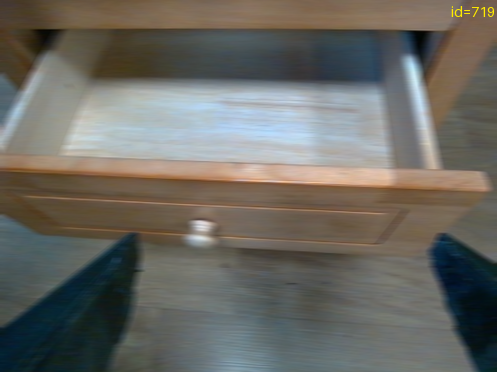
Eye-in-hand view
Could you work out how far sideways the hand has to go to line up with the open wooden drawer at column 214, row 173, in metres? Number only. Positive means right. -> -0.031
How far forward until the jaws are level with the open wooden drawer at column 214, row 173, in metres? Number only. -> 0.112
